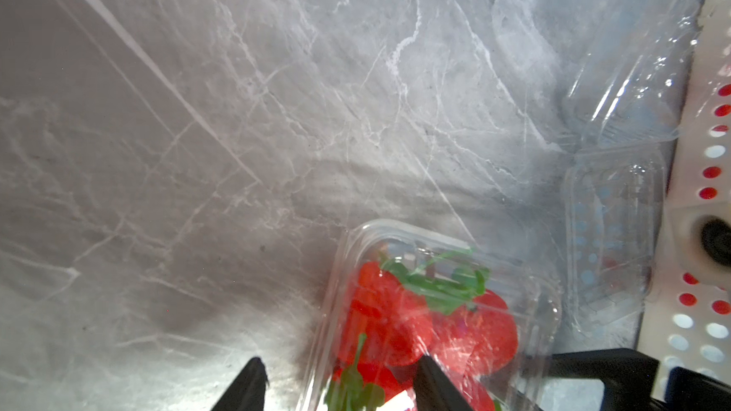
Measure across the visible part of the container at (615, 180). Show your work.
Real size ≈ 12.0 cm
Opposite edges: (614, 149), (616, 320)
Size in pixels = sqrt((616 - 614)^2 + (320 - 149)^2) = 171 px
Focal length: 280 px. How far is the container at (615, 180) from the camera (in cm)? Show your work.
Distance from the camera = focal length * real size / size in pixels = 280 * 12.0 / 171 = 19.6 cm
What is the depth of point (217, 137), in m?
0.113
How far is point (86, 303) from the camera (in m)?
0.101
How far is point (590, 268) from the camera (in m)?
0.199
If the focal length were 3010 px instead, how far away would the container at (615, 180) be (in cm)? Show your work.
Distance from the camera = focal length * real size / size in pixels = 3010 * 12.0 / 171 = 211.2 cm
